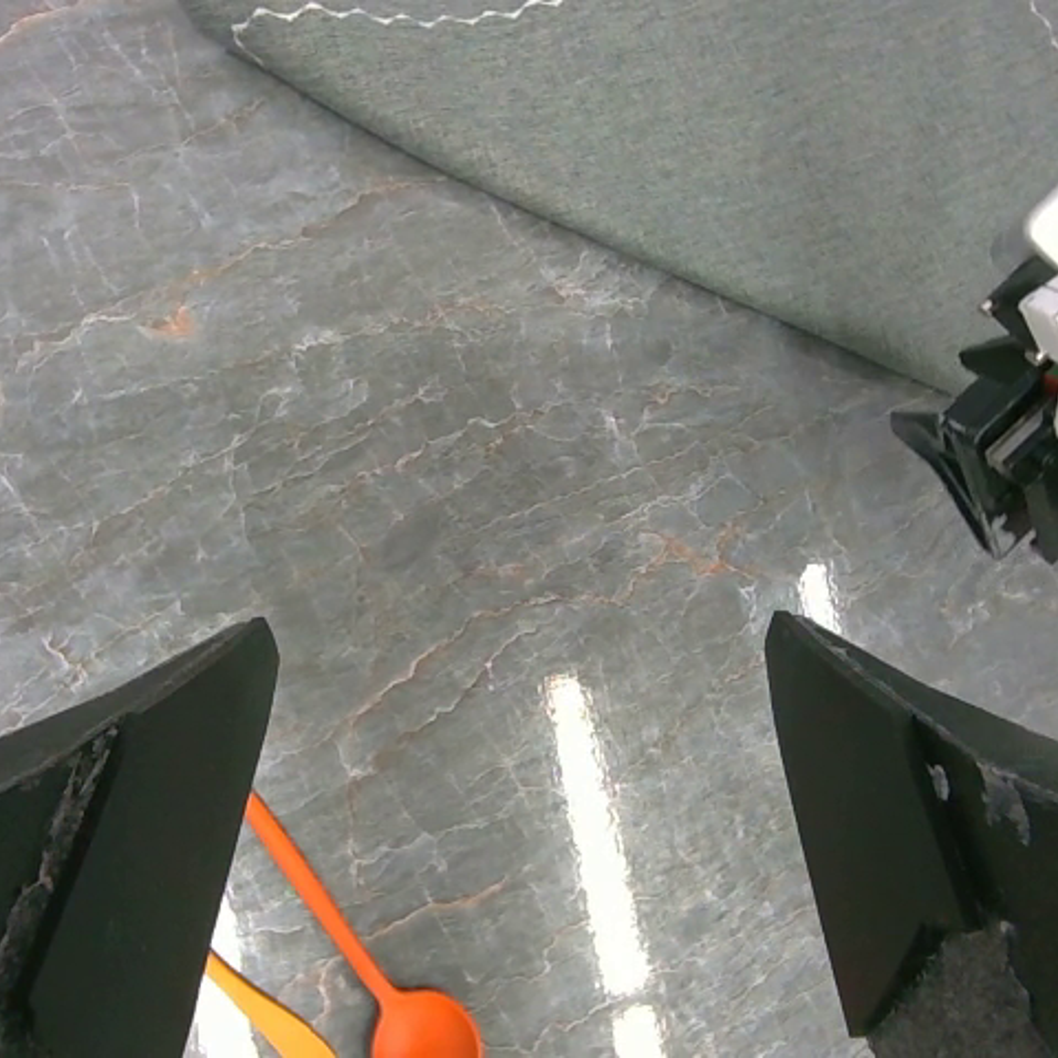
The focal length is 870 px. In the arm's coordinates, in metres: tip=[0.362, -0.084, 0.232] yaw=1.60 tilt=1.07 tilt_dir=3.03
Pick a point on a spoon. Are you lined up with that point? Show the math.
Spoon: at (424, 1023)
Going straight down, the gripper lands at: (397, 667)
Gap right in the image ~ 0.012 m
Gap up in the image ~ -0.139 m
Image right, in the arm's axes = (cos(yaw), sin(yaw)) = (cos(1.60), sin(1.60)) = (-0.029, 1.000)
Image up, in the arm's axes = (-sin(yaw), cos(yaw)) = (-1.000, -0.029)
Move = gap right * image right + gap up * image up = 0.012 * (-0.029, 1.000) + (-0.139) * (-1.000, -0.029) = (0.139, 0.016) m
Target = tip + move = (0.362, -0.084) + (0.139, 0.016) = (0.501, -0.068) m
Distance to move = sqrt(0.139**2 + 0.016**2) = 0.140 m
Lined up (within 0.02 m)? 0.140 >= 0.02, so no
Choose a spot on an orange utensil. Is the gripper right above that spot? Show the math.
Orange utensil: at (267, 1015)
Going straight down, the gripper lands at: (397, 667)
Gap right in the image ~ -0.048 m
Gap up in the image ~ -0.133 m
Image right, in the arm's axes = (cos(yaw), sin(yaw)) = (cos(1.60), sin(1.60)) = (-0.029, 1.000)
Image up, in the arm's axes = (-sin(yaw), cos(yaw)) = (-1.000, -0.029)
Move = gap right * image right + gap up * image up = -0.048 * (-0.029, 1.000) + (-0.133) * (-1.000, -0.029) = (0.134, -0.044) m
Target = tip + move = (0.362, -0.084) + (0.134, -0.044) = (0.496, -0.128) m
Distance to move = sqrt(0.134**2 + (-0.044)**2) = 0.141 m
Lined up (within 0.02 m)? 0.141 >= 0.02, so no
